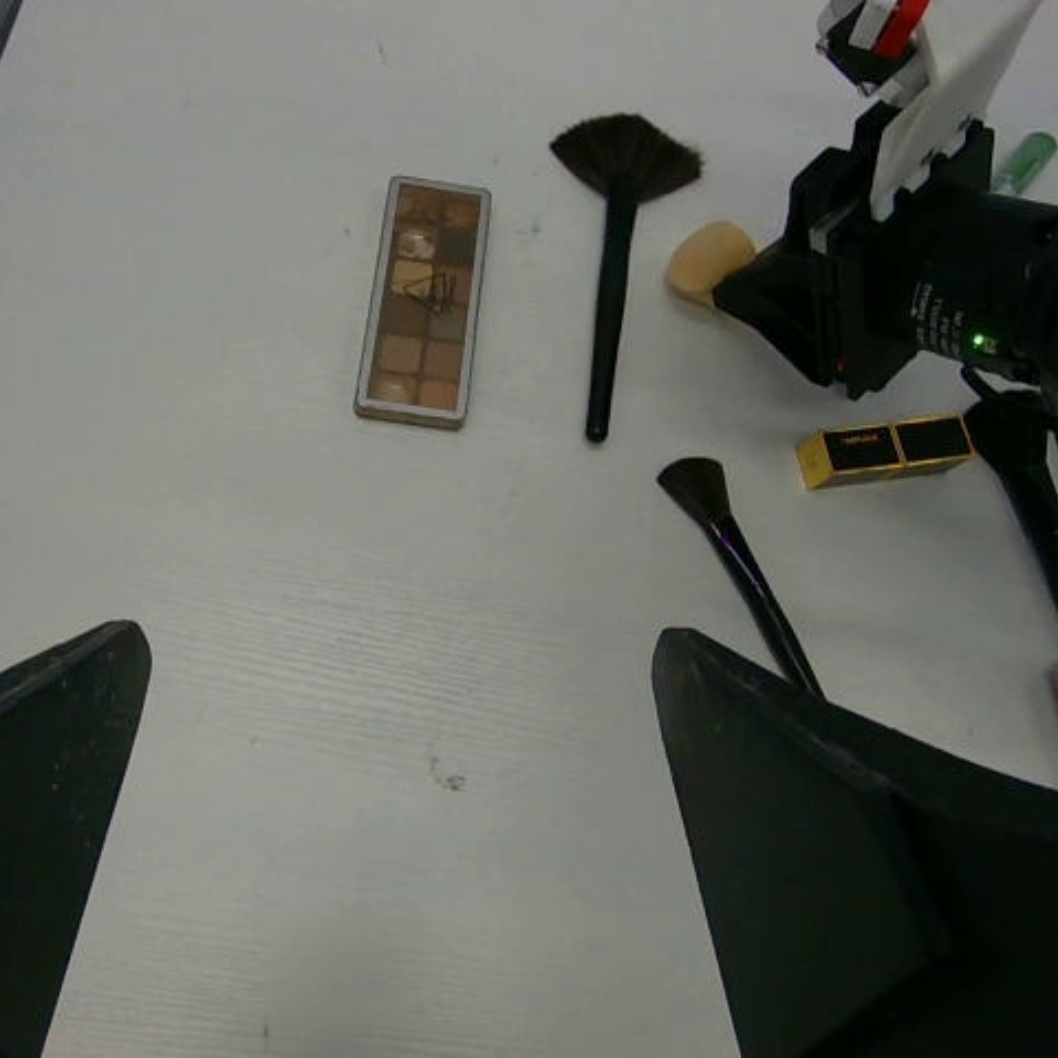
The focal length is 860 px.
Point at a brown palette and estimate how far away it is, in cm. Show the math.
Pixel: (419, 351)
Endpoints: (373, 295), (476, 311)
Apparent size = sqrt((476 - 373)^2 + (311 - 295)^2) = 104 px
Real size: about 4.9 cm
Depth = focal length * real size / apparent size = 860 * 4.9 / 104 = 40.5 cm
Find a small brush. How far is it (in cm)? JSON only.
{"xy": [620, 155], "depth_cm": 44.1}
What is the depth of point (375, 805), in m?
0.349
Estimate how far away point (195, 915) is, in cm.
33.3
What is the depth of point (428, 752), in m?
0.356
